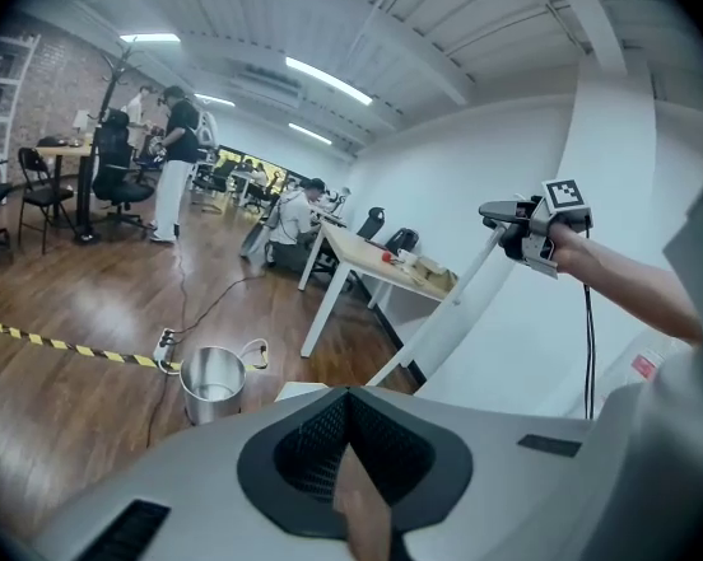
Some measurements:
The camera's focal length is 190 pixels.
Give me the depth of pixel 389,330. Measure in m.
Roughly 1.98 m.
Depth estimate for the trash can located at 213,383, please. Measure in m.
Roughly 0.71 m.
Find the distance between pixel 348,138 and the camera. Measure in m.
Roughly 4.51 m.
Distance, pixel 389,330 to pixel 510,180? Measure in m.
Roughly 1.77 m.
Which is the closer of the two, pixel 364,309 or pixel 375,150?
Pixel 364,309.
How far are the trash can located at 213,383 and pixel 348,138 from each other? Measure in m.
Roughly 5.78 m.
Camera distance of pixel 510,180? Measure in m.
Roughly 1.16 m.
